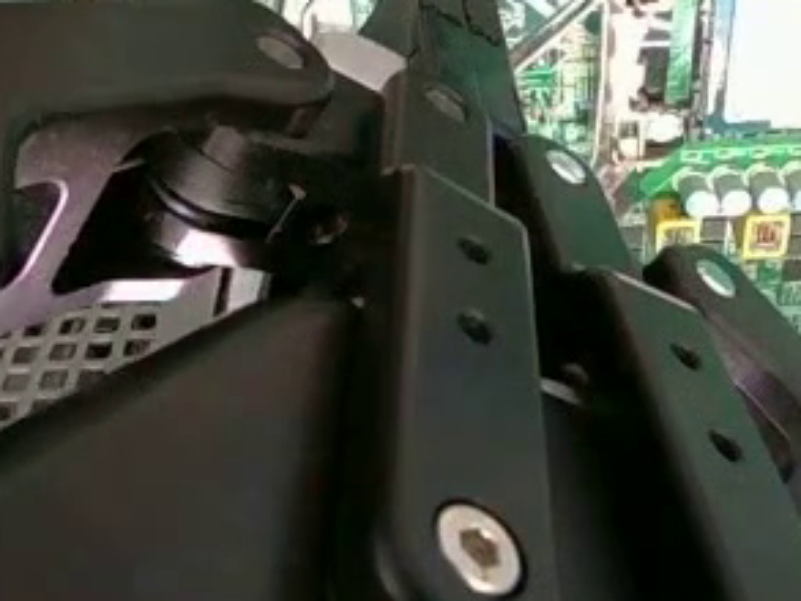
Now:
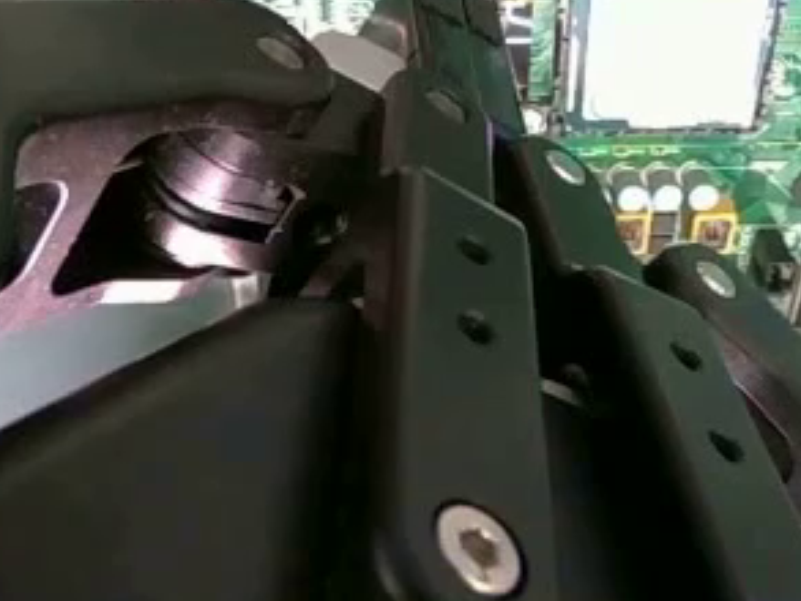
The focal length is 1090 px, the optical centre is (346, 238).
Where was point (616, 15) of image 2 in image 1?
[761, 14]
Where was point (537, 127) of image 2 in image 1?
[675, 131]
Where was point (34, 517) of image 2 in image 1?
on the gripper
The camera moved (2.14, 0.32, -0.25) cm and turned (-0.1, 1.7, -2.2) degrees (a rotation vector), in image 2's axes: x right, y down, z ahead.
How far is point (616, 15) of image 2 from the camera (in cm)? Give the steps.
Match in image 1: (761, 14)
Lens distortion: small
Without the rotation = (761, 14) rotated by (0.1, -1.7, 2.2) degrees = (733, 30)
Shift in x = 733 - 616 = 117 px
Pixels from centre = 733 - 346 = 387 px
Depth = (focal length · move right - pixels from centre · move ahead) / shift = (1090 · 2.14 - 387 · (-0.25)) / 117 = (2332.6 - (-96.75)) / 117 = 2429.35 / 117 = 20.8 cm
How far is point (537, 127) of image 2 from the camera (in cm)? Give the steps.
Match in image 1: (675, 131)
Lens distortion: small
Without the rotation = (675, 131) rotated by (0.1, -1.7, 2.2) degrees = (644, 142)
Shift in x = 644 - 537 = 107 px
Pixels from centre = 644 - 346 = 298 px
Depth = (focal length · move right - pixels from centre · move ahead) / shift = (1090 · 2.14 - 298 · (-0.25)) / 107 = (2332.6 - (-74.5)) / 107 = 2407.1 / 107 = 22.5 cm
